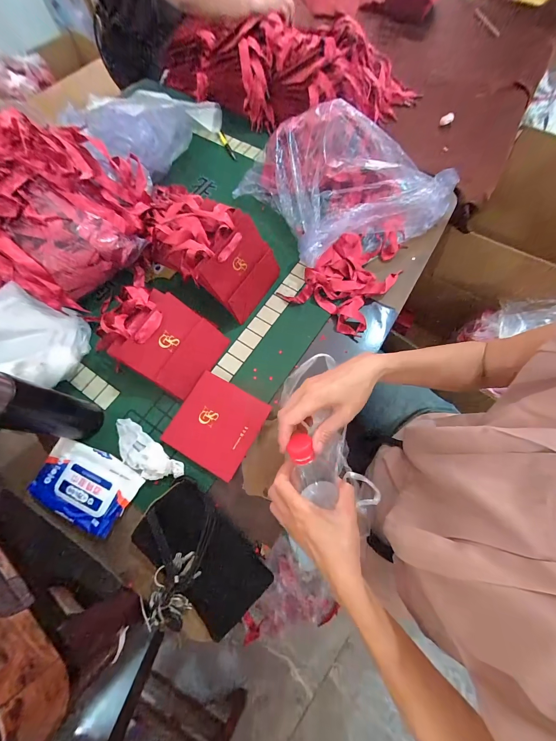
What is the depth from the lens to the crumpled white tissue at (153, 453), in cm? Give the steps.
Edge pixels: (117, 420), (181, 476)
Physical size across the line of sight: about 14.0 cm
Size in pixels = sqrt((181 - 117)^2 + (476 - 420)^2) = 85 px
Focal length: about 280 px
Distance = focal length * physical size / size in pixels = 280 * 14.0 / 85 = 46.1 cm
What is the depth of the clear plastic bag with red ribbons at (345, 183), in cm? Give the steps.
Edge pixels: (274, 132), (425, 233)
Physical size across the line of sight: about 37.2 cm
Size in pixels = sqrt((425 - 274)^2 + (233 - 132)^2) = 182 px
Distance = focal length * physical size / size in pixels = 280 * 37.2 / 182 = 57.2 cm
